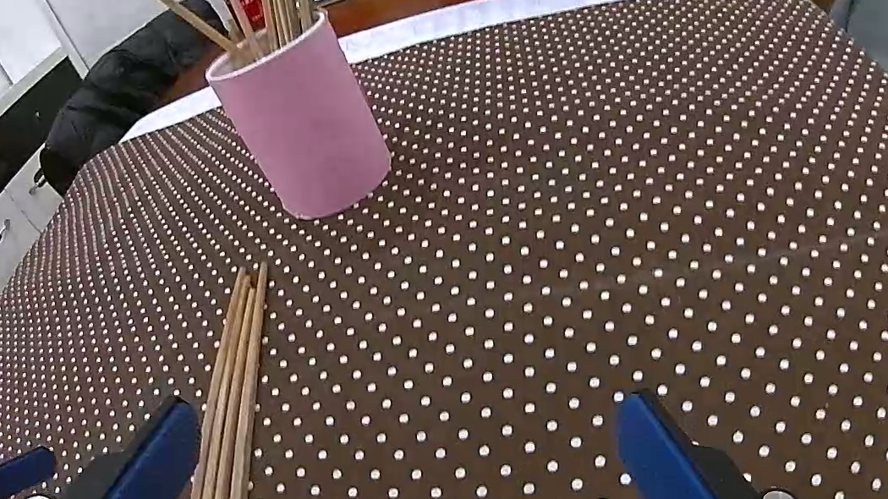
I'm wondering whether the pink cylindrical holder @ (300, 112) is less wide than 10 centimetres.
yes

